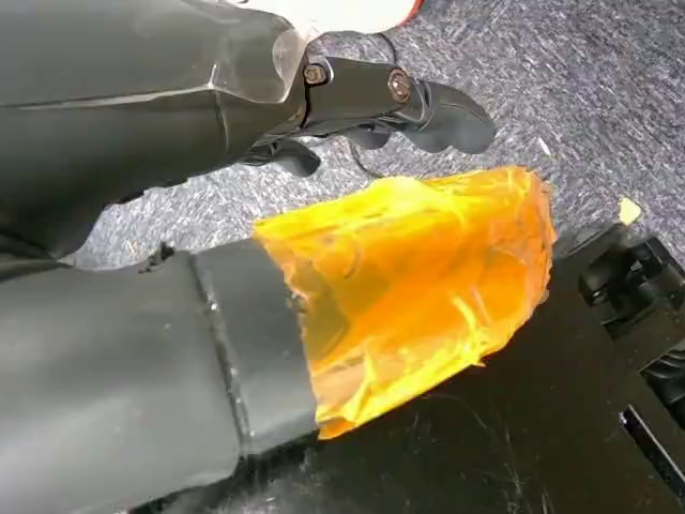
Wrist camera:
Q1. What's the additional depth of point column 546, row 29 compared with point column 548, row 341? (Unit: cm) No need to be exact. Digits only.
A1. 36

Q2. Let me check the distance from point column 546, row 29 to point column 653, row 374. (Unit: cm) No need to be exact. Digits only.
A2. 47

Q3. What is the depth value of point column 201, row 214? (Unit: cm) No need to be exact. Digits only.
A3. 83

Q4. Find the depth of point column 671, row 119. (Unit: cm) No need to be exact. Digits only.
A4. 44

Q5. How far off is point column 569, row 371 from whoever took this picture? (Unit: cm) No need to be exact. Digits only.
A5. 13

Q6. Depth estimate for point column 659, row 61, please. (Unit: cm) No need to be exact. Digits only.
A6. 44

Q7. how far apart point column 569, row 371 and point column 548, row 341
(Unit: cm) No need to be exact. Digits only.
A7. 1

